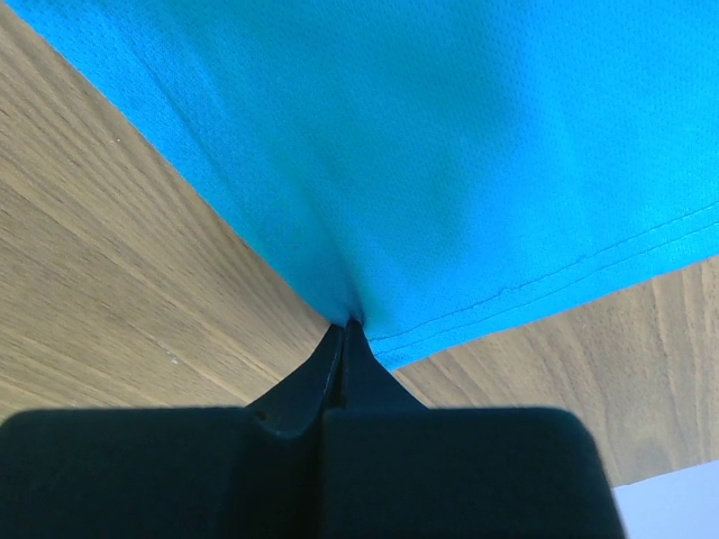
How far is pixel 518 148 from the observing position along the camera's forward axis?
4.33 inches

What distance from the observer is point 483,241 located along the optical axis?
131mm

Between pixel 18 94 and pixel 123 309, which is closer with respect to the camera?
pixel 18 94

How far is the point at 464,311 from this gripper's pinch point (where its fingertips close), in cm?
4.1

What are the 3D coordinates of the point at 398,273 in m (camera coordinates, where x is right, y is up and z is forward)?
(0.011, 0.000, 0.136)

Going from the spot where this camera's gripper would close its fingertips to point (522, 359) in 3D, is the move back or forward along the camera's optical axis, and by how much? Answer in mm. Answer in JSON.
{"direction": "forward", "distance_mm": 28}

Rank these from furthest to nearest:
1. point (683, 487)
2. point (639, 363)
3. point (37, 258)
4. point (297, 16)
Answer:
point (683, 487) > point (639, 363) > point (37, 258) > point (297, 16)

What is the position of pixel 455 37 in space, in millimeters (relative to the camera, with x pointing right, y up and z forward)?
(19, 48, 90)

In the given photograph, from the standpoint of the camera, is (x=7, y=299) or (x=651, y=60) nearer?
(x=651, y=60)

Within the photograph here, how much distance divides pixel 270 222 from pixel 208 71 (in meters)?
0.040

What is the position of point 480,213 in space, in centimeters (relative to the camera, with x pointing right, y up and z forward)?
(3.3, 1.6, 12.3)

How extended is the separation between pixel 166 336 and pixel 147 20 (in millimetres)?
97

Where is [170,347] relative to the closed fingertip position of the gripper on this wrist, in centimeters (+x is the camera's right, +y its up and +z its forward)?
(-6.0, -0.6, 0.2)

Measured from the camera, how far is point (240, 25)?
85mm

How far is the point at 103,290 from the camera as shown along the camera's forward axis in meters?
0.130

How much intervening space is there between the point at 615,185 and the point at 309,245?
0.281ft

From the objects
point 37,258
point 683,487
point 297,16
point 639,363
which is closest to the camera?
point 297,16

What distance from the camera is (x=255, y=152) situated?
4.11 inches

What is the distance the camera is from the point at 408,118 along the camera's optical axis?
0.336 feet

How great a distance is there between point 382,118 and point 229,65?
35 mm

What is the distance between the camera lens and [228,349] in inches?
6.11

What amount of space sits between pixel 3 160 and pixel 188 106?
4.5 cm

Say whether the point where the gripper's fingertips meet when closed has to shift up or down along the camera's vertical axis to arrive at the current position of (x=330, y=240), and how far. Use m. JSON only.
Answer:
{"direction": "up", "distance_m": 0.028}

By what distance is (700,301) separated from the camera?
162mm

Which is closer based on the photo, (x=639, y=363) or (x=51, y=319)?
(x=51, y=319)

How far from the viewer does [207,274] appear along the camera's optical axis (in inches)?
5.09

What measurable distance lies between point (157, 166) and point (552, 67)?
92 millimetres
